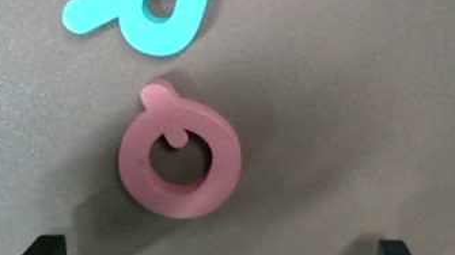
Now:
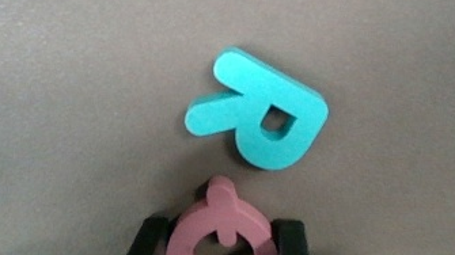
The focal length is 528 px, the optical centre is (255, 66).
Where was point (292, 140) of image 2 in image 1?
[180, 17]
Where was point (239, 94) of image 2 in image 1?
out of view
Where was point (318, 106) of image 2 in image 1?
out of view
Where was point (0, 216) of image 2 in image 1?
out of view
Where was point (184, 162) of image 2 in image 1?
[82, 70]
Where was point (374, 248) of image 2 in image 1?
[309, 125]
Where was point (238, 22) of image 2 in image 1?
out of view
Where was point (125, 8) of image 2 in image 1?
out of view
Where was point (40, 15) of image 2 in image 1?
out of view
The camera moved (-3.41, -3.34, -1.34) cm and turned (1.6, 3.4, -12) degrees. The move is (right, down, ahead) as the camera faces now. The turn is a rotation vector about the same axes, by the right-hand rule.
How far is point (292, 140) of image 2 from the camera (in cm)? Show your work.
Same point in image 1: (180, 17)
Lens distortion: small
Corrected for the turn = (180, 17) rotated by (-1.6, -3.4, 12) degrees = (159, 13)
Shift in x = 159 - 292 = -133 px
Pixels from centre = 159 - 255 = -96 px
Depth = (focal length · move right - pixels from centre · move ahead) / shift = (528 · (-3.41) - (-96) · (-1.34)) / (-133) = (-1800.48 - 128.64) / (-133) = -1929.12 / (-133) = 14.5 cm
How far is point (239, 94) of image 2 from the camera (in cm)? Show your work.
Same point in image 1: out of view, so can't triangulate
Depth ≈ 14.4 cm
